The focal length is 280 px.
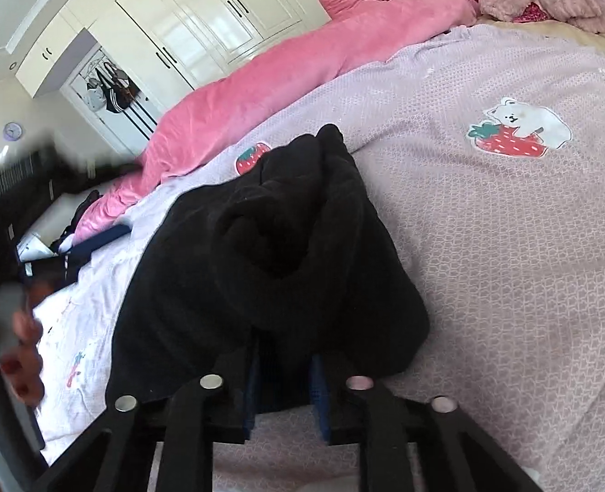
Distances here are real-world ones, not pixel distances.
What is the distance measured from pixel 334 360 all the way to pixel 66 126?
3641 mm

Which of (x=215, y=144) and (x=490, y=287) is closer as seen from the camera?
(x=490, y=287)

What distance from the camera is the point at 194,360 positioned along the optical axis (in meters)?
0.120

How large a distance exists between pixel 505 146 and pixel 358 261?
0.533ft

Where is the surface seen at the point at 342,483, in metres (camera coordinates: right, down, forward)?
(0.018, 0.095, 0.082)

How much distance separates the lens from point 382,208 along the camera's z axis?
18.7cm

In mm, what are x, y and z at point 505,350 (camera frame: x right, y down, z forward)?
(80, 39, 83)

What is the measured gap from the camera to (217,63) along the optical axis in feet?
6.941

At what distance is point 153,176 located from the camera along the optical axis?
642mm

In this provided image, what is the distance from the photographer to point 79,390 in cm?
24.8

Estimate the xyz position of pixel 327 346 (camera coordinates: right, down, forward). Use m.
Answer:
(0.010, 0.038, 0.102)

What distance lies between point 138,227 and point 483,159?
578 millimetres

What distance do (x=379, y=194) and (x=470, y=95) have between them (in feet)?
0.562

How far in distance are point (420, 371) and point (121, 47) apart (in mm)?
3066

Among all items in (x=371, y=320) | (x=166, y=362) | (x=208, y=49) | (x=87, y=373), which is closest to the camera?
(x=371, y=320)

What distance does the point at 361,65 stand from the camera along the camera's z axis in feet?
1.344

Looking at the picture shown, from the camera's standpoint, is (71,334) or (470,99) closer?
(470,99)

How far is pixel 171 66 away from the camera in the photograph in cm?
199.8

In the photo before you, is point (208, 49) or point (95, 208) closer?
point (95, 208)

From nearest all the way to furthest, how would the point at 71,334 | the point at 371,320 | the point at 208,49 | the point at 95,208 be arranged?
1. the point at 371,320
2. the point at 71,334
3. the point at 95,208
4. the point at 208,49

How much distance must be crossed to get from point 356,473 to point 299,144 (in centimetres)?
21.9

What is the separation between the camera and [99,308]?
1.233 feet

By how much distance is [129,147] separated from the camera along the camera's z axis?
2908 millimetres
